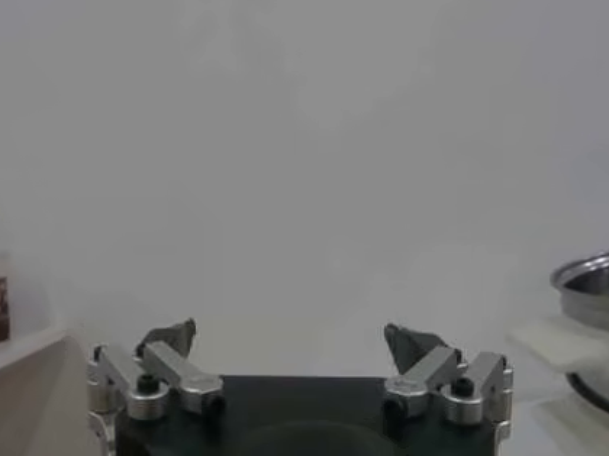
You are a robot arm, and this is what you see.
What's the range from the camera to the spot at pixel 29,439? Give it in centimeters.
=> around 71.4 cm
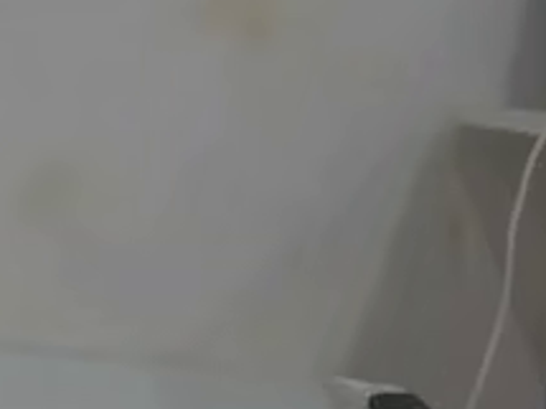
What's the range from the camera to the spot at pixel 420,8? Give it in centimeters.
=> around 78.0 cm
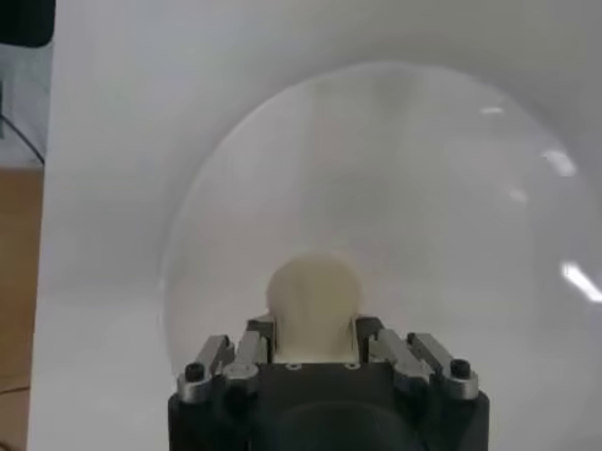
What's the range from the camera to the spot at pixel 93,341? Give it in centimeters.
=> around 26.9 cm
